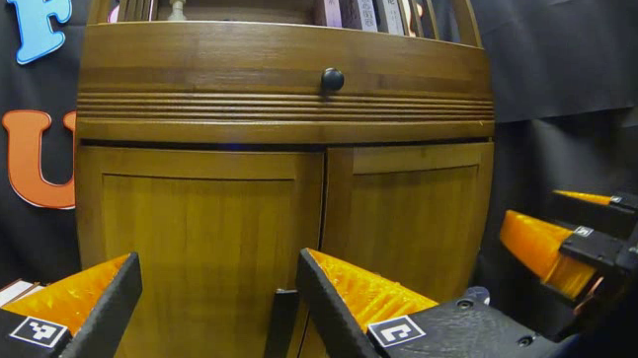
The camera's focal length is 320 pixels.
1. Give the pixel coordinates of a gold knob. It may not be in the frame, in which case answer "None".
None
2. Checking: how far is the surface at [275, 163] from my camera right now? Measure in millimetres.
322 millimeters.
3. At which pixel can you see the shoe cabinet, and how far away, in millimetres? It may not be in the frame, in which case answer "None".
[280, 174], 327 millimeters
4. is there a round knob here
Yes.
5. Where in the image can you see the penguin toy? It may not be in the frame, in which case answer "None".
None
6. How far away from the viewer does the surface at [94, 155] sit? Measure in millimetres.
261 millimeters.
